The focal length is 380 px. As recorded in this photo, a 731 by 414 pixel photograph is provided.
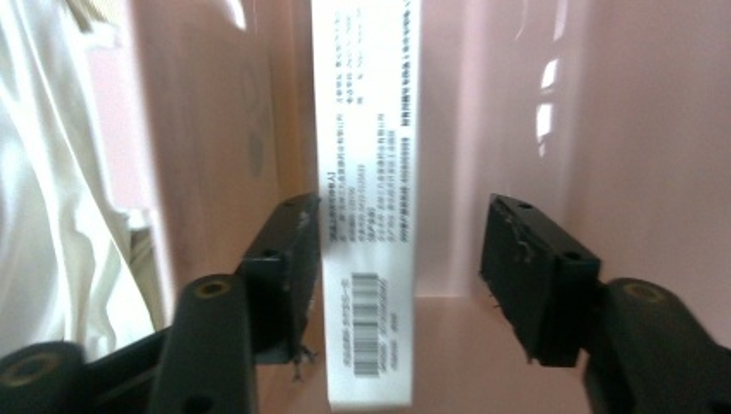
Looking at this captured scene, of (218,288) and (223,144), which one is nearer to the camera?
(218,288)

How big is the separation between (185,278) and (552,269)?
80mm

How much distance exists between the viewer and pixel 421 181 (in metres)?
0.200

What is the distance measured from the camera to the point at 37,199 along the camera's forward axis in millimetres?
209

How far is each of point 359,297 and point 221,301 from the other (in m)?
0.060

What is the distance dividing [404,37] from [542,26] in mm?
118

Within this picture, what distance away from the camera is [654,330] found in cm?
5.7

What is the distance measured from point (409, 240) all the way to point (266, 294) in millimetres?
52

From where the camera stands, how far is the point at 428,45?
0.597ft

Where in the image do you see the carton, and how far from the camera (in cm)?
[366, 214], 11.0 cm

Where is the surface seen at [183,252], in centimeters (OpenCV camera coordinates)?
(-4.3, 1.1, 8.8)

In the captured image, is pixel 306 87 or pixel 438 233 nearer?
pixel 306 87

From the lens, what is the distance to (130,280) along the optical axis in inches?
9.65

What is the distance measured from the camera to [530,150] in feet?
0.639

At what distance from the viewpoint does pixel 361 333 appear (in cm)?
12.0

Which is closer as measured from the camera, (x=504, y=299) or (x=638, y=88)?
(x=504, y=299)

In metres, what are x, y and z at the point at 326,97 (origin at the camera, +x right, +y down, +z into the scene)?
(-0.010, -0.030, 0.102)

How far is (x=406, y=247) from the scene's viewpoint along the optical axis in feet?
0.367
